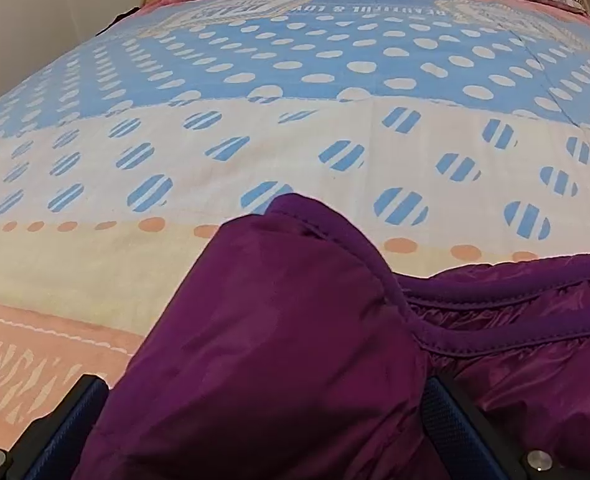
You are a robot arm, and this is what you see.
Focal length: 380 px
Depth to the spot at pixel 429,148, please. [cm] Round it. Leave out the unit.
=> 23
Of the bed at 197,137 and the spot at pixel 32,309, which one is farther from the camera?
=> bed at 197,137
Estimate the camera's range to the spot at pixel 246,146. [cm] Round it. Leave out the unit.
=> 25
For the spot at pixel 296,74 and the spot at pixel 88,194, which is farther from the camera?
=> spot at pixel 296,74
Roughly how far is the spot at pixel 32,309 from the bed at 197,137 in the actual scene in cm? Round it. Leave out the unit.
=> 16
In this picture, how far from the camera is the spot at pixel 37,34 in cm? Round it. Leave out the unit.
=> 134
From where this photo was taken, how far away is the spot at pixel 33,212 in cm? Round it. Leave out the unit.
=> 23
